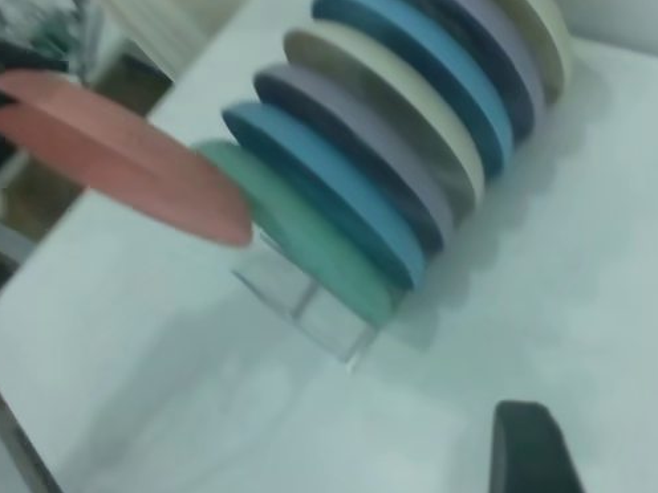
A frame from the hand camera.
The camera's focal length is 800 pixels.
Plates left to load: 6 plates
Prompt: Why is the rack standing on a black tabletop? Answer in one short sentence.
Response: It isn't; the surface under the rack is white or very pale.

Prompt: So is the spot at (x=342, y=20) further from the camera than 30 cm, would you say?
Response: yep

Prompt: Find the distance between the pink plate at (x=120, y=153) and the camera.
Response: 45.4 cm

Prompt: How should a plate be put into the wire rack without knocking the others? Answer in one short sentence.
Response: Hold it by the rim, line it up with an empty slot and lower it in gently.

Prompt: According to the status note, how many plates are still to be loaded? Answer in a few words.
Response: 6 plates

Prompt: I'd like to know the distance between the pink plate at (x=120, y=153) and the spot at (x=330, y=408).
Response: 29.5 cm

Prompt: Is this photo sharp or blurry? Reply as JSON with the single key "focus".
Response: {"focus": "blurry"}

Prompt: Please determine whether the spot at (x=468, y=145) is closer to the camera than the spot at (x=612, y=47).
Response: yep

